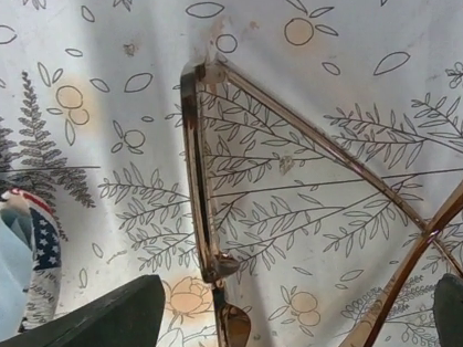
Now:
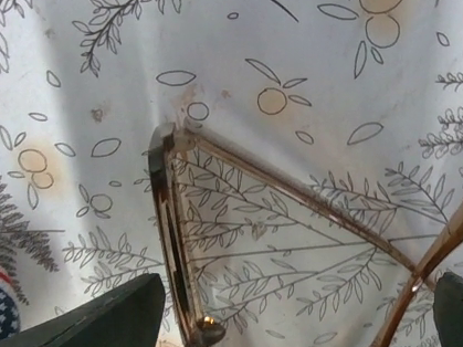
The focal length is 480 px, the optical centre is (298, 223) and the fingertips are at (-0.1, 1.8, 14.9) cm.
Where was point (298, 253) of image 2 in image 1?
[325, 188]
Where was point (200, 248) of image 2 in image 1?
[229, 183]
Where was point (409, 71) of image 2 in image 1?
out of view
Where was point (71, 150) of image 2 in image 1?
[105, 86]
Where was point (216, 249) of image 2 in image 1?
[244, 184]
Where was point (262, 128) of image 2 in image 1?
[289, 60]
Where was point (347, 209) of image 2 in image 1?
[372, 143]
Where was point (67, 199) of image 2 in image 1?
[102, 135]
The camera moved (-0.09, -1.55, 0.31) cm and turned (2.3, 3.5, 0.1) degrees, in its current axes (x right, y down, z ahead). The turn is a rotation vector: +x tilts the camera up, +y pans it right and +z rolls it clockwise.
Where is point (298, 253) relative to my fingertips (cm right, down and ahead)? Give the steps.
In image 1: (325, 188)
Lens distortion: small
Without the rotation = (325, 188) rotated by (-2.3, -3.5, -0.1) degrees = (296, 207)
Parallax in y = 207 - 253 = -46 px
Pixels from centre = 207 - 223 = -16 px
Depth = (focal length * move down - pixels from centre * move ahead) / parallax = (480 * (-1.55) - (-16) * 0.31) / (-46) = (-744 - (-4.96)) / (-46) = -739.04 / (-46) = 16.1 cm
Right of the camera = (x - centre x) * depth / focal length = (298 - 298) * 16.1 / 480 = 0.0 cm
Down from the camera = (y - centre y) * depth / focal length = (253 - 223) * 16.1 / 480 = 1.0 cm
From the fingertips = (right, down, depth) - fingertips = (0.0, 1.0, 16.1) - (-0.1, 1.8, 14.9) = (0.1, -0.8, 1.2) cm
Between the fingers? maybe
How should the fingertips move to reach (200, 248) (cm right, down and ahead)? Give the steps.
In image 1: (229, 183)
Lens distortion: small
Without the rotation = (229, 183) rotated by (-2.3, -3.5, -0.1) degrees = (199, 202)
Parallax in y = 202 - 248 = -46 px
Pixels from centre = 202 - 223 = -21 px
Depth = (focal length * move down - pixels from centre * move ahead) / parallax = (480 * (-1.55) - (-21) * 0.31) / (-46) = (-744 - (-6.51)) / (-46) = -737.49 / (-46) = 16.0 cm
Right of the camera = (x - centre x) * depth / focal length = (200 - 298) * 16.0 / 480 = -3.3 cm
Down from the camera = (y - centre y) * depth / focal length = (248 - 223) * 16.0 / 480 = 0.8 cm
From the fingertips = (right, down, depth) - fingertips = (-3.3, 0.8, 16.0) - (-0.1, 1.8, 14.9) = (-3.2, -1.0, 1.1) cm
Between the fingers? maybe
